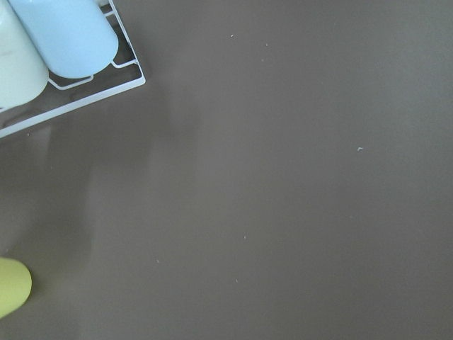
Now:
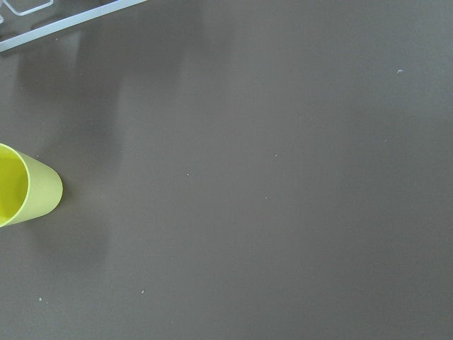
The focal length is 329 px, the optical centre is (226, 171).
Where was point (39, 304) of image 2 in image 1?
out of view
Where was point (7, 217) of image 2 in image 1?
out of view
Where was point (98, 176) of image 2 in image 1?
[68, 267]
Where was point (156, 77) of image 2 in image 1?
[124, 166]
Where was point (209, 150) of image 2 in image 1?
[176, 235]
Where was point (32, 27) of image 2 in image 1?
[4, 125]
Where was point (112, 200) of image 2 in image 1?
[81, 290]
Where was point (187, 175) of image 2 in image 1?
[156, 261]
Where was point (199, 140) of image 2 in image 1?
[166, 225]
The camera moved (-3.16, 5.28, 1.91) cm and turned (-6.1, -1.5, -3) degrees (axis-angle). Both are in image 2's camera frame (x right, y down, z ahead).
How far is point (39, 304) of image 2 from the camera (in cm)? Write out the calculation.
In image 1: out of view, so can't triangulate
Depth ≈ 34.6 cm
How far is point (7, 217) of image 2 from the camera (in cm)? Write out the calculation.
In image 1: out of view, so can't triangulate
Depth ≈ 32.2 cm
